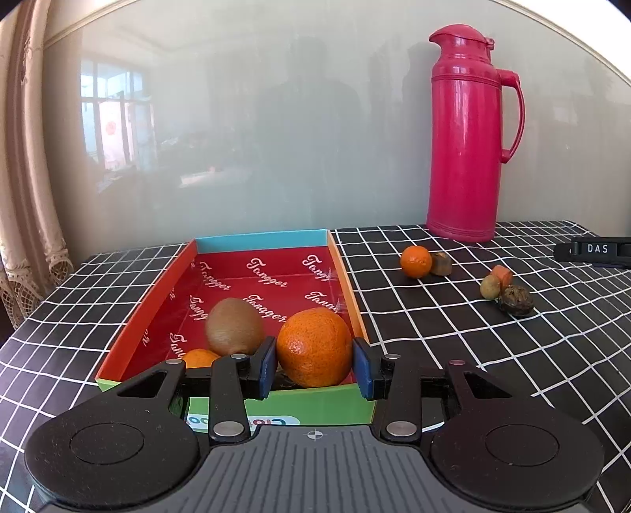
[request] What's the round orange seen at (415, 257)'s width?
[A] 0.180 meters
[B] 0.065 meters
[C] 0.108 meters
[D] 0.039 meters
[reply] D
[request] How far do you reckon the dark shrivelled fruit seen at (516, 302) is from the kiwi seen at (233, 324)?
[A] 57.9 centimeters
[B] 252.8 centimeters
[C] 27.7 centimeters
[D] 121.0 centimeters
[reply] C
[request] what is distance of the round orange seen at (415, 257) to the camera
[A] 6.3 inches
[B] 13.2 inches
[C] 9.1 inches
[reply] B
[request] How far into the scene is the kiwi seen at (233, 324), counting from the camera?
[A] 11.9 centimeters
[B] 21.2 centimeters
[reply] B
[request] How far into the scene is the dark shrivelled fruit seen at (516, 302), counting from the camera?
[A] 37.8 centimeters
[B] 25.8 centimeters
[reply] B
